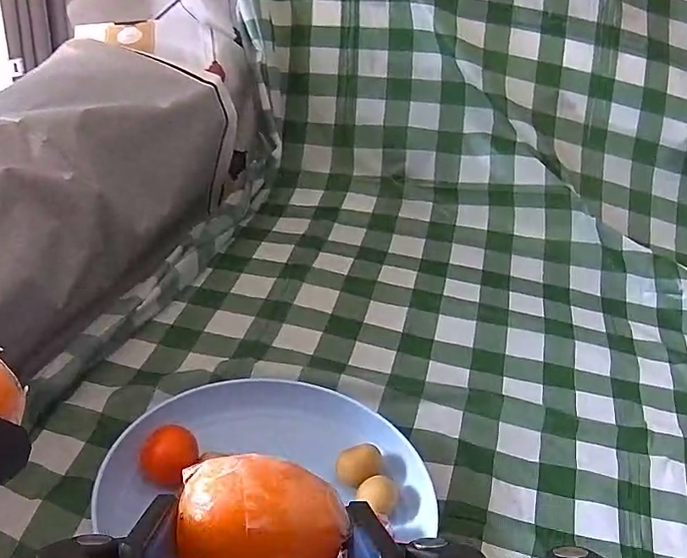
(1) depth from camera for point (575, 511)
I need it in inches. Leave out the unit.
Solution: 14.7
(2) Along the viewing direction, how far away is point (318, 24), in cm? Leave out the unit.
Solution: 68.7
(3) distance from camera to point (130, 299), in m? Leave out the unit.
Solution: 0.479
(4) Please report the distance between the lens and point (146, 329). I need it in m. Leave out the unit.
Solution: 0.488
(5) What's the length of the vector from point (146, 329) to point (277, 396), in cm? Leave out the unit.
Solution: 14.2
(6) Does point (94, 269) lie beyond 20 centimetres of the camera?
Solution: yes
